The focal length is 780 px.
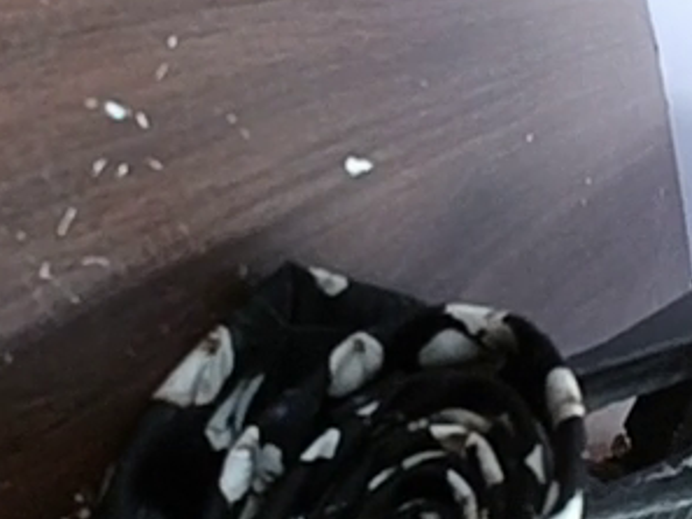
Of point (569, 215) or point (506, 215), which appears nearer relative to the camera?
point (506, 215)

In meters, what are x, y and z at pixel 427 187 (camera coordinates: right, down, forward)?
(0.019, -0.017, 0.181)

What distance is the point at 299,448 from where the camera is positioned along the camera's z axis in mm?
103

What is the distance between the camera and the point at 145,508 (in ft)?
0.306

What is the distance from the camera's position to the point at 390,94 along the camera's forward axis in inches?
6.70

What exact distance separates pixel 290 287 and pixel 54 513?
5.1 centimetres

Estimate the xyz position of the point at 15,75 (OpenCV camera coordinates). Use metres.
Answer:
(-0.042, -0.023, 0.092)

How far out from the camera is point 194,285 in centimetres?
11.7

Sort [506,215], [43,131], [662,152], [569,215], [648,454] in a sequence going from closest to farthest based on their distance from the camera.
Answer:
1. [43,131]
2. [648,454]
3. [506,215]
4. [569,215]
5. [662,152]

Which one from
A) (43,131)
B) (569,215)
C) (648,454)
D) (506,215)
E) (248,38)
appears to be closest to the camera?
(43,131)

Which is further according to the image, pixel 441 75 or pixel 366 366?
pixel 441 75

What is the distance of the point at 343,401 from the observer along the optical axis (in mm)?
108

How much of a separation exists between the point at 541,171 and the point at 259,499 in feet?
0.584

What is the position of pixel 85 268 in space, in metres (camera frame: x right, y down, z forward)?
(-0.035, 0.001, 0.100)

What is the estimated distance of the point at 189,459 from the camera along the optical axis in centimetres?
10.2

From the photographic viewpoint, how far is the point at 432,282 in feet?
0.587

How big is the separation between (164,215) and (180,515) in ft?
0.142

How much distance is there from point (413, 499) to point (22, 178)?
63 millimetres

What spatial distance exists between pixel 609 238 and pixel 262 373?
235 millimetres

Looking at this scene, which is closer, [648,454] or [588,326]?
[648,454]

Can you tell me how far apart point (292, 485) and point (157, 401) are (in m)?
0.023

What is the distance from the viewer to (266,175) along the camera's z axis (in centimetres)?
13.3

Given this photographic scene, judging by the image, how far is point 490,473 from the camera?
0.296ft
